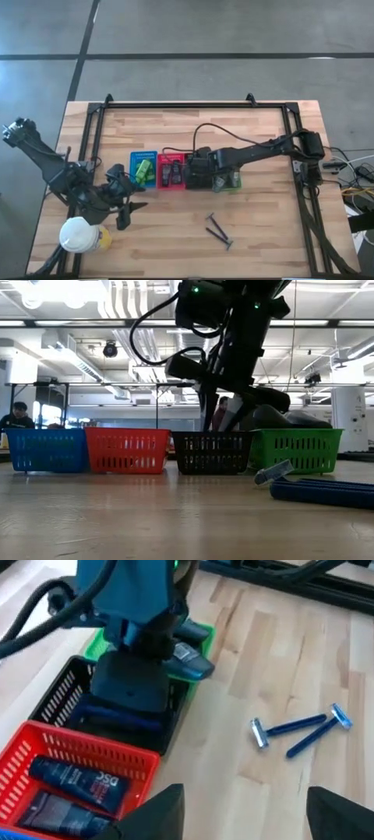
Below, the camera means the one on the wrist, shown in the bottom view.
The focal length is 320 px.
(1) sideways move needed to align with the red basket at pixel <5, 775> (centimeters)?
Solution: left by 23.8 cm
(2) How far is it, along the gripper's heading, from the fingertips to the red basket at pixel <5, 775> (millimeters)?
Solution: about 214 mm
